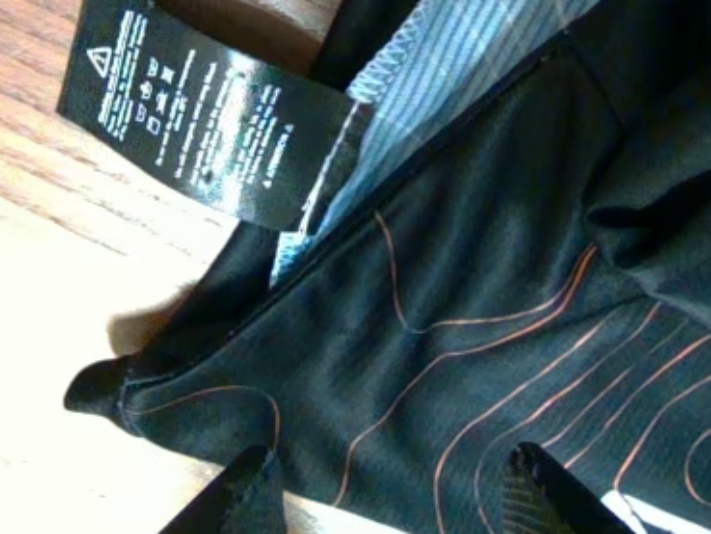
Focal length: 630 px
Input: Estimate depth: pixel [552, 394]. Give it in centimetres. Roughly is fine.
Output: About 14cm.
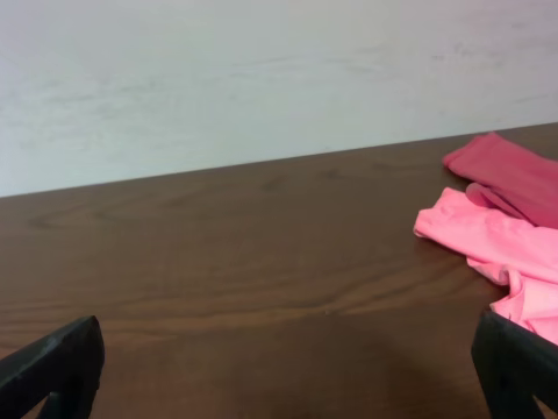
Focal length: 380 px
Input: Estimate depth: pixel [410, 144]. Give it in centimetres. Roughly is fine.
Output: About 59cm.
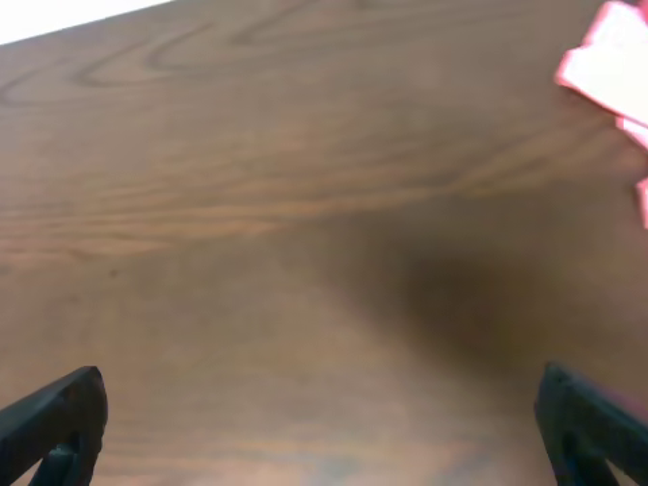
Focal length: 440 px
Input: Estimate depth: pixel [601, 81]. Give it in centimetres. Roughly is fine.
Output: About 35cm.
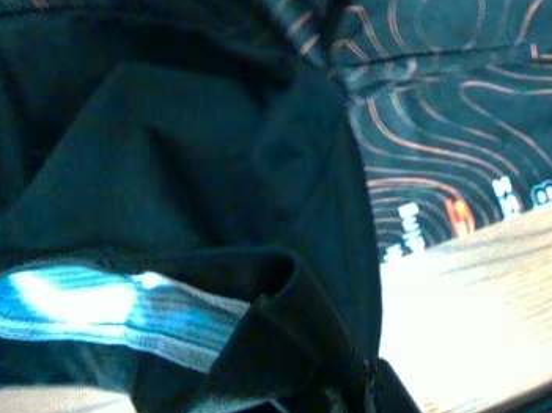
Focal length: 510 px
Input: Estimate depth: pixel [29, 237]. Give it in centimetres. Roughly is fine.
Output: About 24cm.
